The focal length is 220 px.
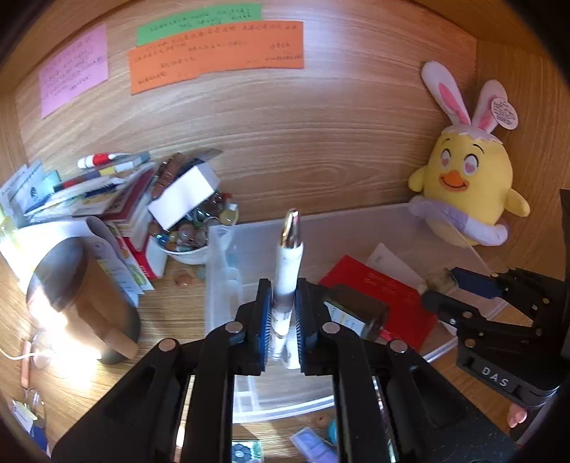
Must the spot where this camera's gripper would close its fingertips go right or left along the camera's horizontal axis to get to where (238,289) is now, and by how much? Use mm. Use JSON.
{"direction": "left", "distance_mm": 49}

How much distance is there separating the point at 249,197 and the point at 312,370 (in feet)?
0.853

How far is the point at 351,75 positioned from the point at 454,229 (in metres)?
0.219

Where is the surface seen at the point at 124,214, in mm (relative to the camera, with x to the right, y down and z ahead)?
(-147, -15, 161)

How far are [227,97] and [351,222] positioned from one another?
19.7 cm

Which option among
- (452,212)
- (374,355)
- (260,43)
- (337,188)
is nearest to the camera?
(374,355)

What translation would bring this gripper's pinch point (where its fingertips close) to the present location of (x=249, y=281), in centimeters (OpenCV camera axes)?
(-3.9, 2.1, 10.7)

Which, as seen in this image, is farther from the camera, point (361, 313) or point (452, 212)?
point (452, 212)

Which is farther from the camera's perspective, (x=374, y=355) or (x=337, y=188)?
(x=337, y=188)

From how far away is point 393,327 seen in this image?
6.52 inches

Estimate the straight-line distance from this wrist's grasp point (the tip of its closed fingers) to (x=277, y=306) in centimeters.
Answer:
2.5

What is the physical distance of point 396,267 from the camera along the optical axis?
0.770 ft

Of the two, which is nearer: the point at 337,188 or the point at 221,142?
the point at 221,142

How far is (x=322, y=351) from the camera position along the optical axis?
0.070 metres

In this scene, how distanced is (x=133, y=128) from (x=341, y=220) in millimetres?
272

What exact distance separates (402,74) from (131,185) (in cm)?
36.3

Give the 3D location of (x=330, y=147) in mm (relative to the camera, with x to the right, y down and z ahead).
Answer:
(61, -112, 275)

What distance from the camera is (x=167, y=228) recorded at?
0.213 meters

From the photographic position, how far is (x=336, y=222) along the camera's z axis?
214mm

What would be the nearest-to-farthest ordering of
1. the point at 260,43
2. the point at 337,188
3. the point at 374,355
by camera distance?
the point at 374,355, the point at 260,43, the point at 337,188

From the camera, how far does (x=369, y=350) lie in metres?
0.067

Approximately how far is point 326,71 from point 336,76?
15 mm

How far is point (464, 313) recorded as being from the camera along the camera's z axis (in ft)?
0.346

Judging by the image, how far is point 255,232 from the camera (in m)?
0.202

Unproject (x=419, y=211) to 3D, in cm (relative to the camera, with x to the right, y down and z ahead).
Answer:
(16.6, -2.5, 23.3)

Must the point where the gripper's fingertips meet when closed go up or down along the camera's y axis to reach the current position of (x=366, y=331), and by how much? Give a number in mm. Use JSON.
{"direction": "down", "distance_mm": 40}

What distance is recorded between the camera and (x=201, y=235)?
213mm
